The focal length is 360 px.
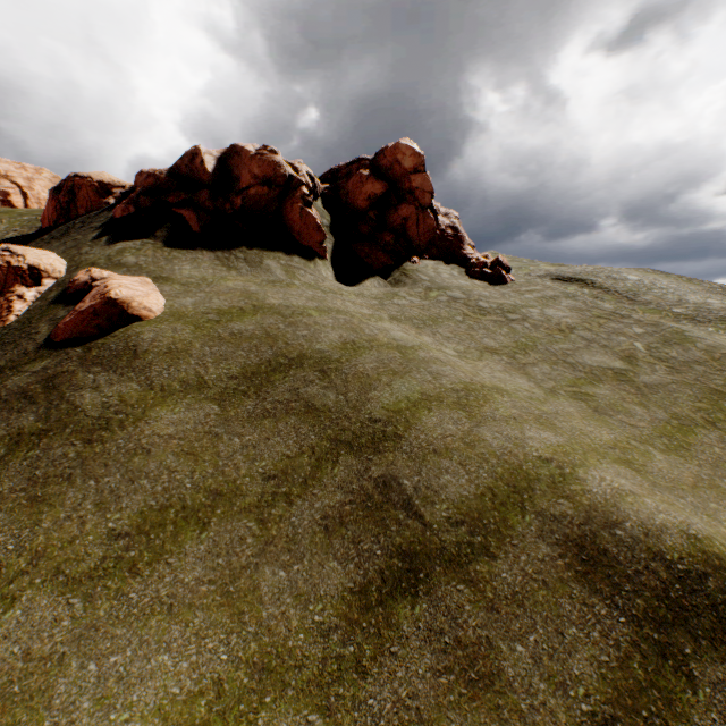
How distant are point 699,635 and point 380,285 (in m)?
19.0

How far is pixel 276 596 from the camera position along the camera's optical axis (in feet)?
21.8

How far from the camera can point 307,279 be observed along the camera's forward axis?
18.4 meters

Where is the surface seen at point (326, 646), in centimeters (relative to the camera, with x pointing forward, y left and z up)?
(610, 62, -475)

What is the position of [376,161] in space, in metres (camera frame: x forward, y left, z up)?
(26.66, -0.96, 14.79)

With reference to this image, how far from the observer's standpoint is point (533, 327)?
736 inches

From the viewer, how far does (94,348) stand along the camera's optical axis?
34.6 ft

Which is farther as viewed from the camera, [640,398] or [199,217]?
[199,217]

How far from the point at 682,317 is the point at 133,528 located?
1634 inches

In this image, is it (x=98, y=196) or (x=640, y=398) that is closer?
(x=640, y=398)

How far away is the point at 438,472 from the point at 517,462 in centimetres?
204

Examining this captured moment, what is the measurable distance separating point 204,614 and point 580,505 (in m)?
7.70

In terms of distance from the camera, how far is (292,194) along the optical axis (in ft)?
65.6

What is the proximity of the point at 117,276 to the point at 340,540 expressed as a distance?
12933 mm

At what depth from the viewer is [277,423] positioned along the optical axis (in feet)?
31.7

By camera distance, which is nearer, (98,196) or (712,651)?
(712,651)

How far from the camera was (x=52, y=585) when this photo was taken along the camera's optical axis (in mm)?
6289

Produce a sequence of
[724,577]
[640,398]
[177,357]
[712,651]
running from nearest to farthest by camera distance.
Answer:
[712,651], [724,577], [177,357], [640,398]

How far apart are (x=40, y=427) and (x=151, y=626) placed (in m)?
5.65

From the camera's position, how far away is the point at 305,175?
23.1m

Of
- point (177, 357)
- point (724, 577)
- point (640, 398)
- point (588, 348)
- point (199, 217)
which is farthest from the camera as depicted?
point (199, 217)

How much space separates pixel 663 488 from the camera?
359 inches

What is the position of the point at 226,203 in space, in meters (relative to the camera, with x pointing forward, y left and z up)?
(19.14, 7.21, 8.40)
